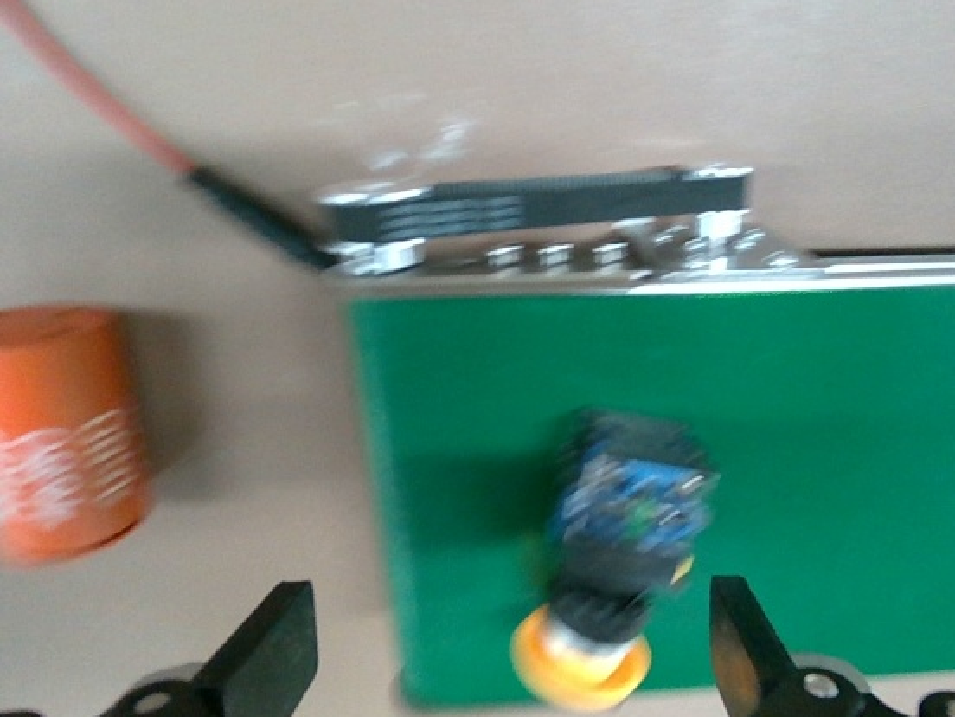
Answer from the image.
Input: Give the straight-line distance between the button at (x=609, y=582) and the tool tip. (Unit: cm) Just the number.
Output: 3.5
